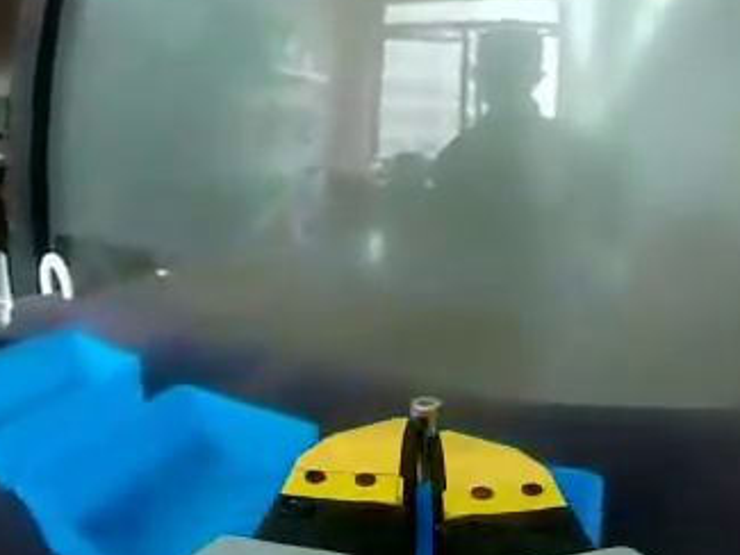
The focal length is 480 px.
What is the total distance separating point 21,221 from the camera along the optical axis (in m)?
0.656

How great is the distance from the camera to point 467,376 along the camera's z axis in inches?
18.12

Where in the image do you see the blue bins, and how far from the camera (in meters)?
(114, 446), 0.269 meters

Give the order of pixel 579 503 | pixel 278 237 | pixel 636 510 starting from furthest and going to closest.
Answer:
pixel 278 237, pixel 636 510, pixel 579 503

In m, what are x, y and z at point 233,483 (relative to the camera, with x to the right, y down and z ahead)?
(-0.096, 0.144, 0.303)

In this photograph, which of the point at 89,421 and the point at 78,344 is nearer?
the point at 89,421

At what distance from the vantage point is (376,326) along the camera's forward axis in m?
0.487

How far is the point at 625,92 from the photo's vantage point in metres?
0.337

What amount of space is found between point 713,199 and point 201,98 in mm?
542

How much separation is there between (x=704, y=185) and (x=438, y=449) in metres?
0.362

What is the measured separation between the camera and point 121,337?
52.3 cm

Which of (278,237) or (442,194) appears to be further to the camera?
(278,237)

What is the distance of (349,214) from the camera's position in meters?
0.467

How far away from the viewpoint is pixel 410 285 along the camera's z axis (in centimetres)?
45.9

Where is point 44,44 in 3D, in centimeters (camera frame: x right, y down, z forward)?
(-55.5, -34.5, 59.3)

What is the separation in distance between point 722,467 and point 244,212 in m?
0.518

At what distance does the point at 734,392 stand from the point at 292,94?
1.741 feet

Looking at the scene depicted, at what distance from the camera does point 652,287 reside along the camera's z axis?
0.368 metres
